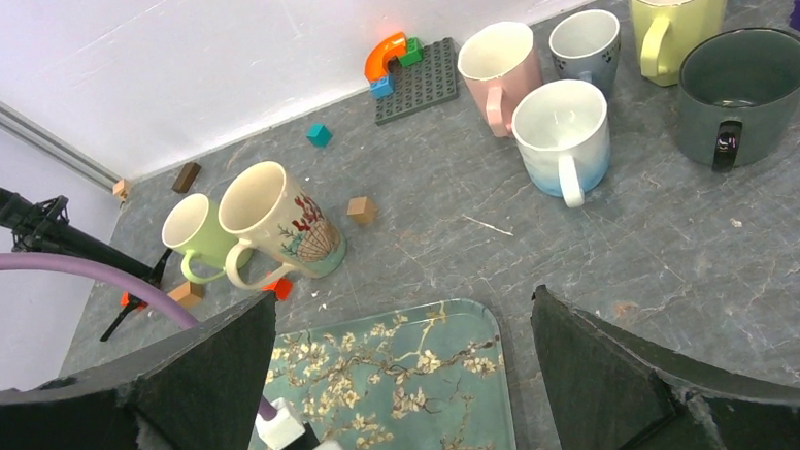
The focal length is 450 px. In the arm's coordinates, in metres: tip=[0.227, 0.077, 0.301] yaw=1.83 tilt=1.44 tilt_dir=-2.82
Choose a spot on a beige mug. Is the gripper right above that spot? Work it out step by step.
Beige mug: pixel (277, 224)
Spot straight below the gripper: (552, 430)
Offset right in the picture: about -0.231 m
Offset up in the picture: about 0.202 m
Picture right, in the arm's axes = (cos(yaw), sin(yaw)) = (cos(1.83), sin(1.83)) = (-0.256, 0.967)
Picture up, in the arm's axes = (-sin(yaw), cos(yaw)) = (-0.967, -0.256)
Move = offset right * picture right + offset up * picture up = -0.231 * (-0.256, 0.967) + 0.202 * (-0.967, -0.256) = (-0.136, -0.275) m
Target = tip + move = (0.227, 0.077) + (-0.136, -0.275) = (0.091, -0.198) m
Length of the move = sqrt((-0.136)^2 + (-0.275)^2) = 0.307 m
Lined up (within 0.02 m)? 0.307 >= 0.02, so no
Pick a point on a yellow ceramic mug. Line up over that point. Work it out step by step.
Yellow ceramic mug: pixel (672, 23)
Spot straight below the gripper: (552, 430)
Offset right in the picture: about 0.177 m
Offset up in the picture: about 0.324 m
Picture right, in the arm's axes = (cos(yaw), sin(yaw)) = (cos(1.83), sin(1.83)) = (-0.256, 0.967)
Picture up, in the arm's axes = (-sin(yaw), cos(yaw)) = (-0.967, -0.256)
Move = offset right * picture right + offset up * picture up = 0.177 * (-0.256, 0.967) + 0.324 * (-0.967, -0.256) = (-0.359, 0.088) m
Target = tip + move = (0.227, 0.077) + (-0.359, 0.088) = (-0.132, 0.165) m
Length of the move = sqrt((-0.359)^2 + 0.088^2) = 0.370 m
Lined up already (within 0.02 m)? 0.370 >= 0.02, so no
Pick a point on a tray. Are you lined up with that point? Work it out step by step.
Tray: pixel (390, 377)
Spot straight below the gripper: (552, 430)
Offset right in the picture: about -0.153 m
Offset up in the picture: about 0.061 m
Picture right, in the arm's axes = (cos(yaw), sin(yaw)) = (cos(1.83), sin(1.83)) = (-0.256, 0.967)
Picture up, in the arm's axes = (-sin(yaw), cos(yaw)) = (-0.967, -0.256)
Move = offset right * picture right + offset up * picture up = -0.153 * (-0.256, 0.967) + 0.061 * (-0.967, -0.256) = (-0.020, -0.164) m
Target = tip + move = (0.227, 0.077) + (-0.020, -0.164) = (0.207, -0.087) m
Length of the move = sqrt((-0.020)^2 + (-0.164)^2) = 0.165 m
Lined up (within 0.02 m)? 0.165 >= 0.02, so no
